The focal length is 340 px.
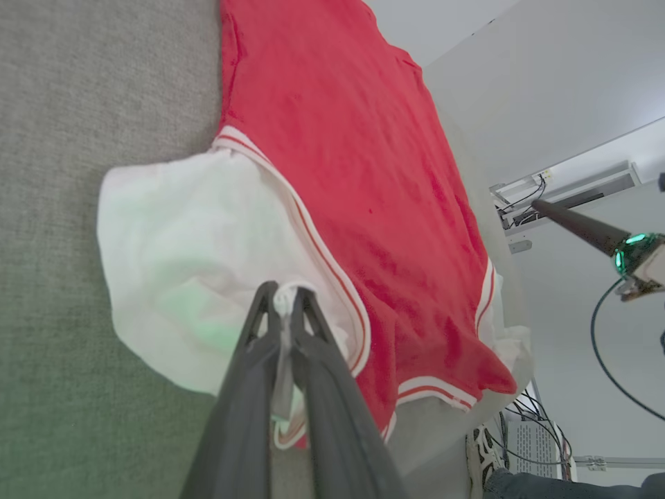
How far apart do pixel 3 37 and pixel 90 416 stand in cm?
13.4

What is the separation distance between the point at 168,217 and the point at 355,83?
0.209m

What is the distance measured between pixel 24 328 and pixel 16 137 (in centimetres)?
6.3

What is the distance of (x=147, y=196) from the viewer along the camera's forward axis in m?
0.114

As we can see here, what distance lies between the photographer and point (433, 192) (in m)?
0.346

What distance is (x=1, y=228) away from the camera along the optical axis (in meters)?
0.091

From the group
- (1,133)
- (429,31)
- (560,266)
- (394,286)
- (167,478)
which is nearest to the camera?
(1,133)

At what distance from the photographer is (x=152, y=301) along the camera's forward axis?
0.371 feet

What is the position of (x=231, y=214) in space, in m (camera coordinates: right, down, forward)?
(-0.041, -0.014, 0.134)

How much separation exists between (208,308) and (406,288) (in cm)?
16.0

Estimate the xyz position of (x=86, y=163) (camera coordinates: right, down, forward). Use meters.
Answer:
(-0.089, -0.031, 0.112)

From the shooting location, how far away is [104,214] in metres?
0.108

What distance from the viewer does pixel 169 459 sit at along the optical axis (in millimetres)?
121

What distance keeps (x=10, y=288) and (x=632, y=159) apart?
211.6 centimetres

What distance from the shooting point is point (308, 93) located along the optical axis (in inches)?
8.54

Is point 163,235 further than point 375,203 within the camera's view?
No

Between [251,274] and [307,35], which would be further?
[307,35]

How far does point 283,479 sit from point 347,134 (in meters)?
0.206

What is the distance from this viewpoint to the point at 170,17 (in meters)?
0.156

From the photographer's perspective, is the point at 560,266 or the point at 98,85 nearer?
the point at 98,85

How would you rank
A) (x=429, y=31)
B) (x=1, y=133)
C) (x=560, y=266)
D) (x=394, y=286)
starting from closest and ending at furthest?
1. (x=1, y=133)
2. (x=394, y=286)
3. (x=429, y=31)
4. (x=560, y=266)

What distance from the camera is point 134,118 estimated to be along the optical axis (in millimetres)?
129

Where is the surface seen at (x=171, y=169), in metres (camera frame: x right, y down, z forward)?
(-0.061, -0.030, 0.122)
